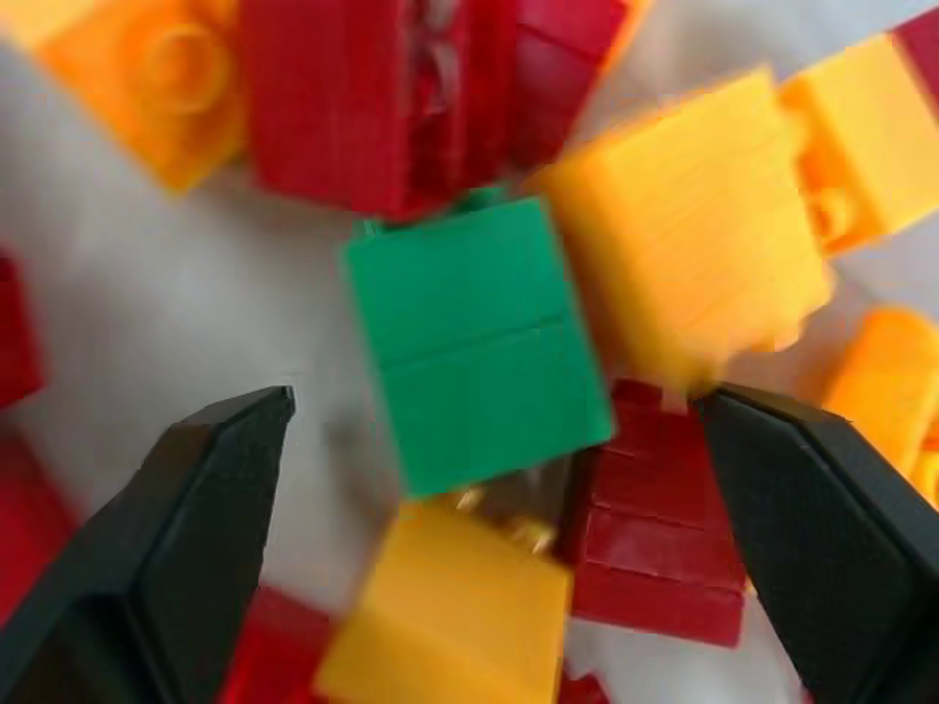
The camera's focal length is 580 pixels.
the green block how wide 3.3 centimeters
